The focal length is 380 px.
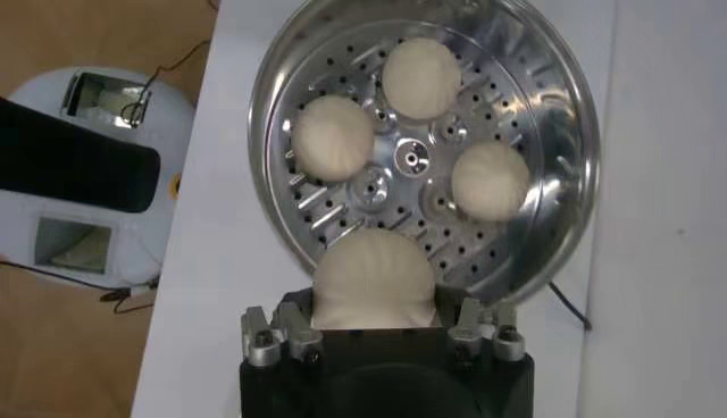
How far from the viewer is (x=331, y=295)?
0.23m

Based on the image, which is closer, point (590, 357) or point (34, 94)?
point (590, 357)

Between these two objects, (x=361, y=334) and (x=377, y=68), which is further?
(x=377, y=68)

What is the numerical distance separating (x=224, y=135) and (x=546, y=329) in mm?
530

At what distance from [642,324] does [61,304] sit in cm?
143.0

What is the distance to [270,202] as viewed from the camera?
295 mm

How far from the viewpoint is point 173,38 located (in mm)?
1239

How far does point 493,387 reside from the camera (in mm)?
136

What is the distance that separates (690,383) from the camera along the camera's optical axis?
1.315 ft

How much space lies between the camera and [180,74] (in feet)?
4.04

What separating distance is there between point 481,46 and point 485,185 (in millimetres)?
154

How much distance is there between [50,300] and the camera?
3.648ft

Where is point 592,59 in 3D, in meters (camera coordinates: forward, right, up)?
(0.577, 0.353, 0.242)

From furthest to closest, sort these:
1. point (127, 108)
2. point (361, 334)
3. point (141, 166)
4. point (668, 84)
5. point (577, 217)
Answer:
point (127, 108) > point (141, 166) > point (668, 84) > point (577, 217) > point (361, 334)

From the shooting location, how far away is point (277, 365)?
0.14 meters

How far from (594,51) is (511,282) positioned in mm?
457

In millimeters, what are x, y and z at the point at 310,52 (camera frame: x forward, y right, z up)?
(365, -54, 159)

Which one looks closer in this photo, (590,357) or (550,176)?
(550,176)

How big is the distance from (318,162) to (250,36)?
0.30 metres

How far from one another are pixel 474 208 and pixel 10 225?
3.665 ft

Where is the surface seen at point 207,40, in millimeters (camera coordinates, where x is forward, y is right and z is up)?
(1254, -536, 591)

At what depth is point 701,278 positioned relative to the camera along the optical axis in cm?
40.8

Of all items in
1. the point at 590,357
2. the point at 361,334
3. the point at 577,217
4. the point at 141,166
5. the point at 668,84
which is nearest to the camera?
the point at 361,334
